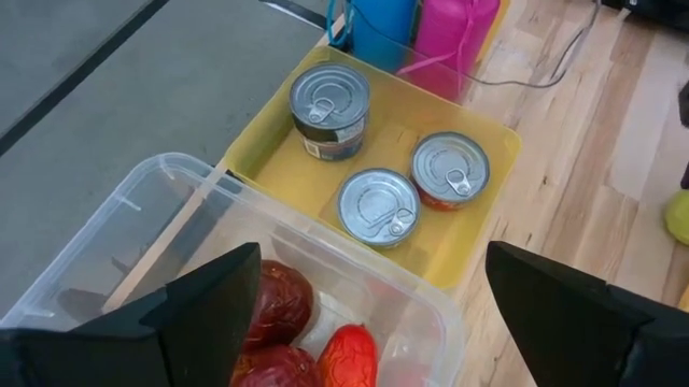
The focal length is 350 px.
With left and right reversed by mistake, which of the fruit at (348,361) or the pink bottle at (458,20) would be picked as 'the one on the right'?
=> The fruit
If a divider were set up midway between the fruit at (348,361) and the pink bottle at (458,20), which compartment would the fruit at (348,361) end up in, from the camera's view: right or left?
=> Left
If detections are sorted by top-left-origin y in ascending order, which comes first, the fruit at (348,361) or the pink bottle at (458,20)?
=> The pink bottle
